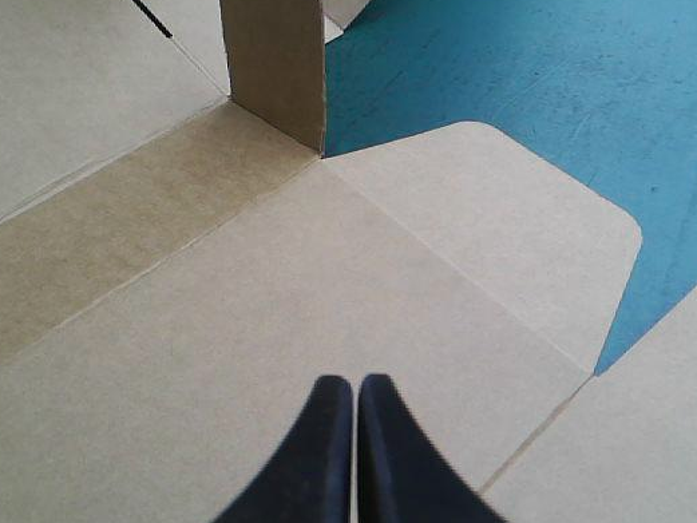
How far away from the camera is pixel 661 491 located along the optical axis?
0.266m

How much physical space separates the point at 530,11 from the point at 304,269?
0.280m

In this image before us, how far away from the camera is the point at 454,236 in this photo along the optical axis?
34.7 centimetres

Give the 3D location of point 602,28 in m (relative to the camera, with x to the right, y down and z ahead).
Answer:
(0.177, -0.162, 0.462)

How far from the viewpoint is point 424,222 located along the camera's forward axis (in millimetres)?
353

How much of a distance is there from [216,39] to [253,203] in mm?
163

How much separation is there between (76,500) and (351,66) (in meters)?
0.308

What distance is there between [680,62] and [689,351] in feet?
0.737

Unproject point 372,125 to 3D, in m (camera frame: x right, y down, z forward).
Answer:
(0.015, -0.084, 0.404)

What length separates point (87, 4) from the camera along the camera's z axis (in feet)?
1.602

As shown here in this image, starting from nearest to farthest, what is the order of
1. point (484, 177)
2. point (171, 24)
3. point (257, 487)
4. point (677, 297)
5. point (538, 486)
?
1. point (257, 487)
2. point (538, 486)
3. point (677, 297)
4. point (484, 177)
5. point (171, 24)

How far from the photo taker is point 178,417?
28.4 centimetres

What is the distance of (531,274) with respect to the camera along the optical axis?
331 mm

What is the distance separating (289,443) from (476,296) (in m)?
0.240

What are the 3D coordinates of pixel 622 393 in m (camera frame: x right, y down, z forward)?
(0.119, 0.057, 0.291)

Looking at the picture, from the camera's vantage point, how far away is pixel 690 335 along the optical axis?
1.016 feet

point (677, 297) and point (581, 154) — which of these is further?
point (581, 154)

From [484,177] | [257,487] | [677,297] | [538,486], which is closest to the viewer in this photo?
[257,487]

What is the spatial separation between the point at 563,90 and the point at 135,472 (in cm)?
33.2

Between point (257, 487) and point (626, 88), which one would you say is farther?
point (626, 88)

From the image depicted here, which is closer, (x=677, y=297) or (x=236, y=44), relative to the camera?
(x=677, y=297)

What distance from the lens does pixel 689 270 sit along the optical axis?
1.092ft

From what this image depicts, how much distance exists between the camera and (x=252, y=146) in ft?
1.284
